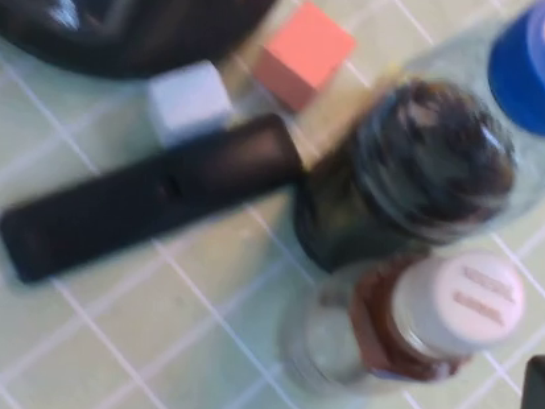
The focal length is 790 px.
**Assuming identical actual sizes, which would cover fewer pixels: the white cube near [189, 98] or the bottle near [482, 124]? Answer in JSON.**
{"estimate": "the white cube"}

**When the white cube near [189, 98] is pulled away from the bottle near [482, 124], which side of the white cube near [189, 98] goes last, right or left? Answer in JSON.**
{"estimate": "right"}

**Pulling a string tight with the bottle near [482, 124] as the anchor and the white cube near [189, 98] as the far end, which way does it stretch in the image, left or right? Answer in JSON.**
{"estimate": "left"}

**To get the bottle near [482, 124] sharp after focusing on the white cube near [189, 98], would the focus have to move farther out? Answer in JSON.**
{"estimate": "no"}

